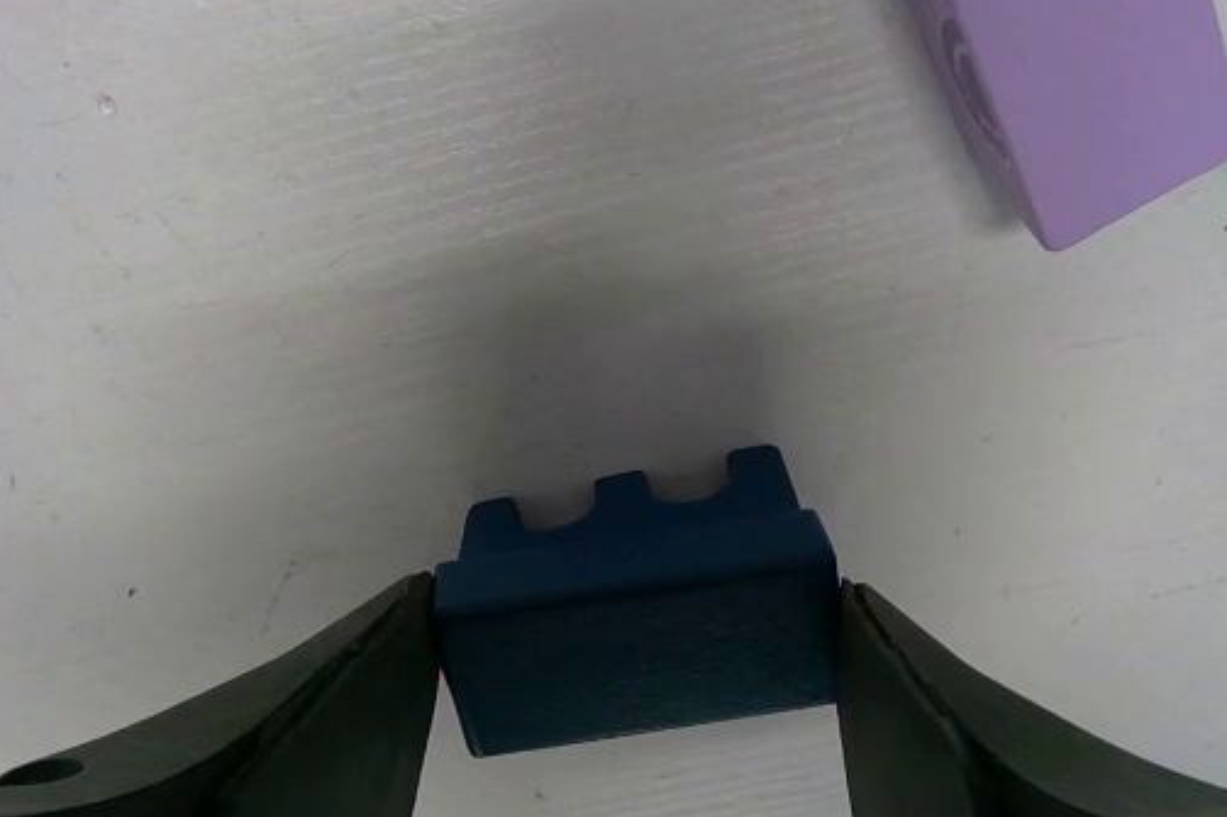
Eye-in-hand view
Find the real distance, not the image one, between the purple block near [1067, 20] and the notched blue block near [640, 618]. Answer in mm. Don't use digits.

one hundred millimetres

What's the grasp width for the notched blue block near [640, 618]? Answer in mm. Don't use digits.

sixty-one millimetres

Estimate depth: the purple block near [1067, 20]. Answer in mm. Don't use digits.

one hundred twenty-one millimetres

If I'm looking through this camera, how far away is the notched blue block near [640, 618]? Answer in mm. Don't use digits.

one hundred forty-six millimetres

